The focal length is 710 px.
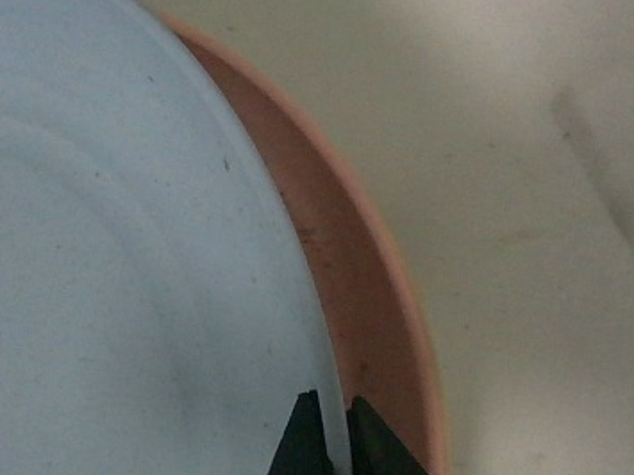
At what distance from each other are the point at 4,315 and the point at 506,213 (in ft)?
0.369

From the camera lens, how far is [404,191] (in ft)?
0.580

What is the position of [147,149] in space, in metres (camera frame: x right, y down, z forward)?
(-0.030, -0.016, 0.123)

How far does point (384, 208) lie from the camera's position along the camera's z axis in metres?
0.177

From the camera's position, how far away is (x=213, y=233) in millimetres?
118

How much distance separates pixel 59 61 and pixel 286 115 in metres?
0.049

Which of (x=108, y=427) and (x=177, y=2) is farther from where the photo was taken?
(x=177, y=2)

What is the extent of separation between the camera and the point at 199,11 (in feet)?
0.645

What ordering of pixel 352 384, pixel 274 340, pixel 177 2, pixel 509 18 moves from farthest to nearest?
1. pixel 177 2
2. pixel 509 18
3. pixel 352 384
4. pixel 274 340

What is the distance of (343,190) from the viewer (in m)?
0.153

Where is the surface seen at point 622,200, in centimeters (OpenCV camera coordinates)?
(6.7, -0.8, 16.5)

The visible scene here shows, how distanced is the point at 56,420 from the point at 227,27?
0.383 ft

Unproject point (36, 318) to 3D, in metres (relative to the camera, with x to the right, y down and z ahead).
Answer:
(-0.052, 0.015, 0.128)

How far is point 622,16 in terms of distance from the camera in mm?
170

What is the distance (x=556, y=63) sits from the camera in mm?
172

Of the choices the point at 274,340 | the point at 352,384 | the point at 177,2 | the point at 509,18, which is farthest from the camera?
the point at 177,2

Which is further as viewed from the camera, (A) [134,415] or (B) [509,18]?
(B) [509,18]

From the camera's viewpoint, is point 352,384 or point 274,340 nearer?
point 274,340

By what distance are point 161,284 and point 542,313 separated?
0.292ft

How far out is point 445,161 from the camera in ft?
0.575

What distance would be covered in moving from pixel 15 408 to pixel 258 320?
51 millimetres

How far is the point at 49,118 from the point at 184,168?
34 mm

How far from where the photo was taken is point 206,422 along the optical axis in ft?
0.384
